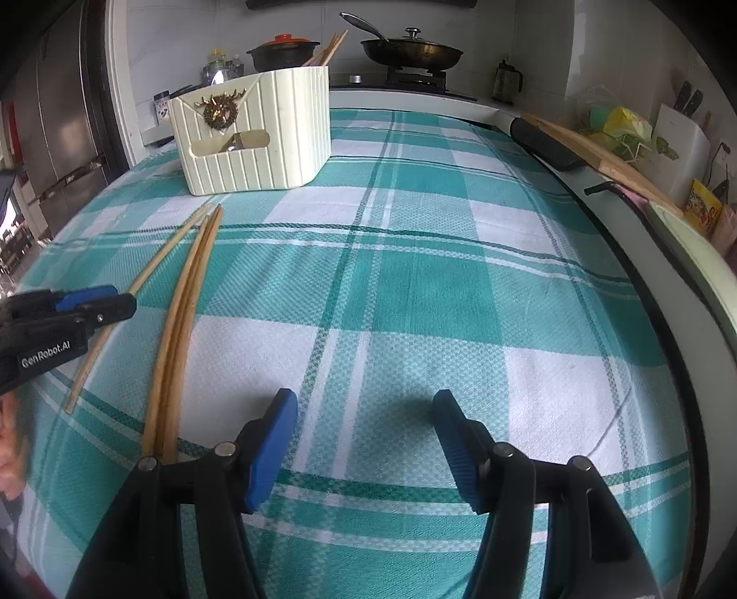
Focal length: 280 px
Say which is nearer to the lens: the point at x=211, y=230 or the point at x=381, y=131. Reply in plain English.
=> From the camera's viewpoint, the closer of the point at x=211, y=230 and the point at x=381, y=131 is the point at x=211, y=230.
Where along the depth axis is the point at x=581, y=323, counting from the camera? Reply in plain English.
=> The point at x=581, y=323 has a depth from the camera of 15.1 cm.
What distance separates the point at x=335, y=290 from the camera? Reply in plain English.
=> The depth of the point at x=335, y=290 is 16.6 cm.
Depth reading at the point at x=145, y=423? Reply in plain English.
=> The camera sees the point at x=145, y=423 at a depth of 10.6 cm.
